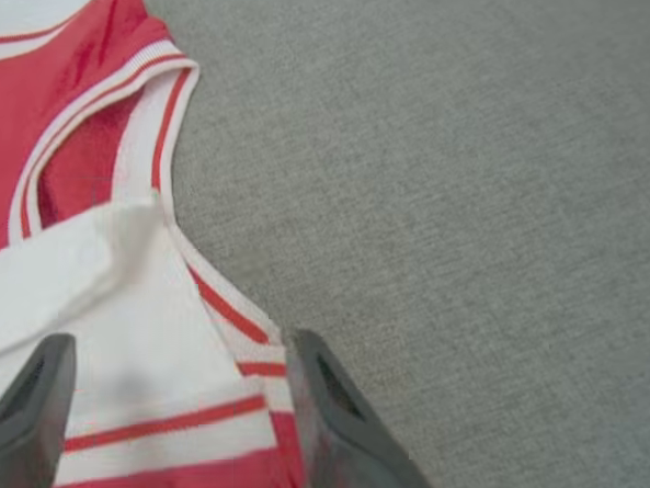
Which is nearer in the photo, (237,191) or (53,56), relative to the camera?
(237,191)

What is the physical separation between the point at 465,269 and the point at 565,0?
120mm

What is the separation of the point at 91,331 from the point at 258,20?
0.516 feet

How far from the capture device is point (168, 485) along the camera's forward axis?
126 millimetres

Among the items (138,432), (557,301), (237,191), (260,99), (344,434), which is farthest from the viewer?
(260,99)

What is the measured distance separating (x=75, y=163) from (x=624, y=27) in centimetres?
19.0

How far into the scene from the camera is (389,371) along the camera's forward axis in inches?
5.70

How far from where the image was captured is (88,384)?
5.31 inches

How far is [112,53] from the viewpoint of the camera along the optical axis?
221mm

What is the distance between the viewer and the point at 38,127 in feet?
0.658

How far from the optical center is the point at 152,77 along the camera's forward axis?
21.9 cm

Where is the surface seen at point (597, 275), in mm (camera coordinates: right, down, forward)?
(69, 9, 157)

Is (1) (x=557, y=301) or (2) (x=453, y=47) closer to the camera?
(1) (x=557, y=301)

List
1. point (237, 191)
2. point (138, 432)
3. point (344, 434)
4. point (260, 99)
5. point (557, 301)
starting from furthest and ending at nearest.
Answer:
point (260, 99) > point (237, 191) > point (557, 301) > point (138, 432) > point (344, 434)

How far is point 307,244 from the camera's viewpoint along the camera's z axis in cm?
16.8

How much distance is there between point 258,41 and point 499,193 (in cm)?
11.7

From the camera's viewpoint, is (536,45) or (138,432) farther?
(536,45)

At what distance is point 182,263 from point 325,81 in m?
0.093

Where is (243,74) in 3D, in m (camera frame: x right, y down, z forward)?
(-0.032, -0.066, 0.218)

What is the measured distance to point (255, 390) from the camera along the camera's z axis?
13.6cm

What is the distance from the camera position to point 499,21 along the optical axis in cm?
22.0

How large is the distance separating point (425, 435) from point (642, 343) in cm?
5.6

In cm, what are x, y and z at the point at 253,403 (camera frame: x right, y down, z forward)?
(-1.8, 4.1, 13.5)
